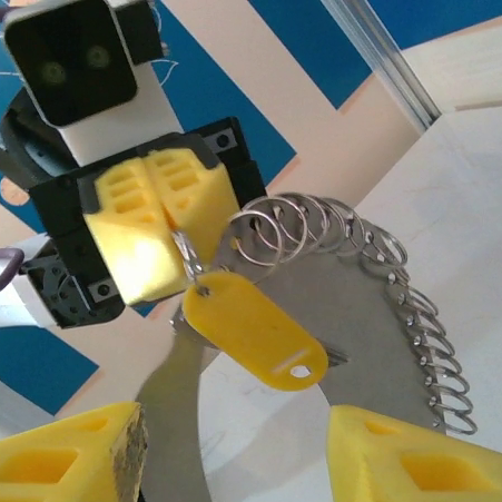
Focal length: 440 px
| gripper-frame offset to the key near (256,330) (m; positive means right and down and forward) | (0.01, 0.00, 0.03) |
